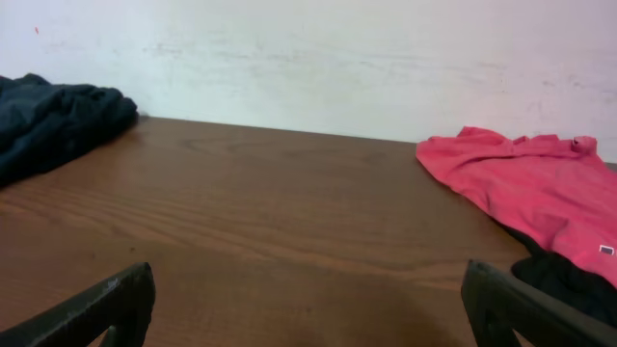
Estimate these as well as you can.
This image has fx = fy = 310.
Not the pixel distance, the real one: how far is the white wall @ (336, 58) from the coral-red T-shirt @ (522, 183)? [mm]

351 millimetres

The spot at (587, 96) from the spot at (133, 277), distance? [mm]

678 millimetres

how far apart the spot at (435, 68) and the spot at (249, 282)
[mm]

456 millimetres

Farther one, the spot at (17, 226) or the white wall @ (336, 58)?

The white wall @ (336, 58)

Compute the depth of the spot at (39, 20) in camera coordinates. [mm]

629 millimetres

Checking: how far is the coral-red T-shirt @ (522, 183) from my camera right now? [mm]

433 millimetres

